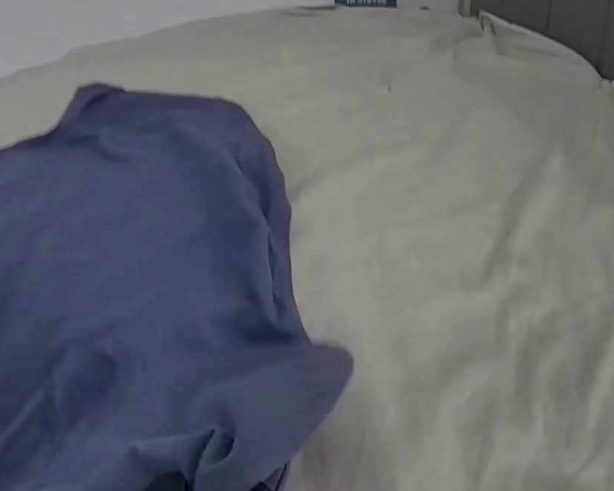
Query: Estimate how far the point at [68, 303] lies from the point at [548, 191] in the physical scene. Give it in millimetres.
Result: About 439 mm
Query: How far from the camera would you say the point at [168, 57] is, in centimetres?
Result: About 68.4 cm
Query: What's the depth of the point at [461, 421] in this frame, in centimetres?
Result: About 22.1 cm
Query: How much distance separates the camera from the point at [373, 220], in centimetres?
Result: About 34.2 cm
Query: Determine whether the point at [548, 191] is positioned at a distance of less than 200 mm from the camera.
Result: No
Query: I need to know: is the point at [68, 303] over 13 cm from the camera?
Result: Yes
